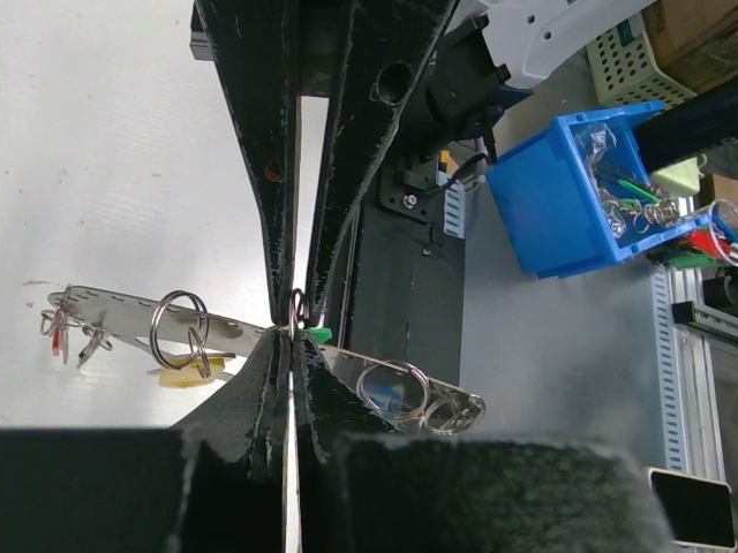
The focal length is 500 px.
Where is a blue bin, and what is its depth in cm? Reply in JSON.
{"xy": [547, 198], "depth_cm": 51.7}
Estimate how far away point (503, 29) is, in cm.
41.0
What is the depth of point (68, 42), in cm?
40.9
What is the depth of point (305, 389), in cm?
9.7
